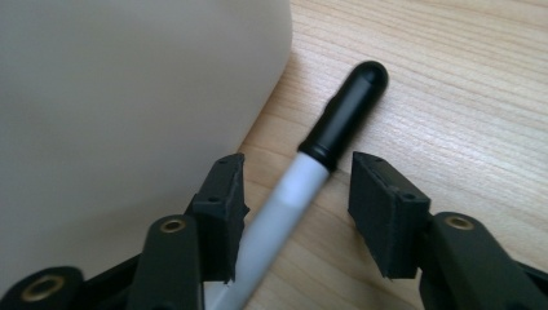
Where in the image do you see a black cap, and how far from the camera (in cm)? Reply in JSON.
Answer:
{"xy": [349, 110], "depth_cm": 9.1}

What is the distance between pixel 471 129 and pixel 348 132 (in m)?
0.053

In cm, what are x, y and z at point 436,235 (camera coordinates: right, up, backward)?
(3.6, -1.8, -6.2)

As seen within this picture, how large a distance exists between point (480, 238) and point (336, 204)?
5.4 centimetres

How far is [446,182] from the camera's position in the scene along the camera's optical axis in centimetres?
10.3

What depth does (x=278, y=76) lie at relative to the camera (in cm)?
11.9

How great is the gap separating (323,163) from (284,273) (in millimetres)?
44

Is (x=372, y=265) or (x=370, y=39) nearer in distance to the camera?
(x=372, y=265)

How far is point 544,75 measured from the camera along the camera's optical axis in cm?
10.7

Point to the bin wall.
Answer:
(129, 97)

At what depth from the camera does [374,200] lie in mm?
75

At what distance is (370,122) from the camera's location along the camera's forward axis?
0.116 metres

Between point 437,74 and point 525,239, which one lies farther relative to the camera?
point 437,74

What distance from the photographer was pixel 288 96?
0.126 metres

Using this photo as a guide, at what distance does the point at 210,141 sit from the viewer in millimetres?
87

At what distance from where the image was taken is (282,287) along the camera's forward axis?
10.4 cm

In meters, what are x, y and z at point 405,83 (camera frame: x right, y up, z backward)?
(0.055, 0.030, -0.117)

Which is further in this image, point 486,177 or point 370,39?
point 370,39
